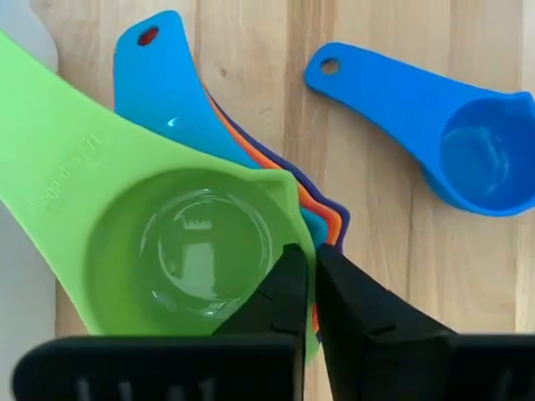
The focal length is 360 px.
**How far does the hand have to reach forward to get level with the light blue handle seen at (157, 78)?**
approx. 0.036 meters

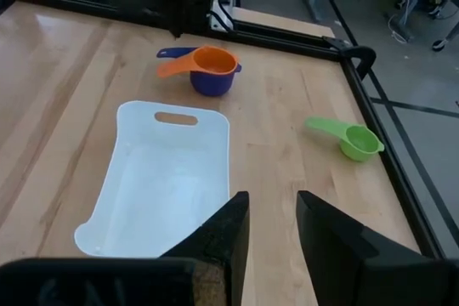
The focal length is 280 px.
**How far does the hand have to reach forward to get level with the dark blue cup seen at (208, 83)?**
approx. 0.391 meters

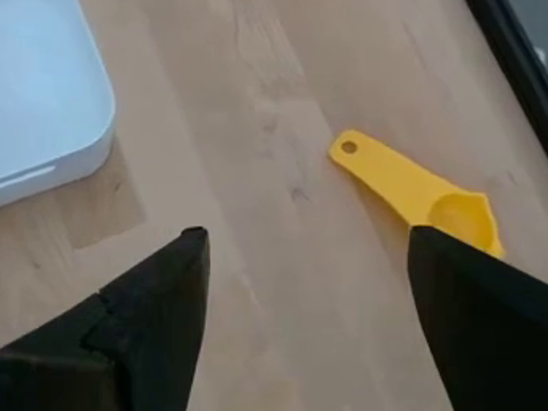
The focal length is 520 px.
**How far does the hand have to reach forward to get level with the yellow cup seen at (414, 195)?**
approx. 0.217 meters

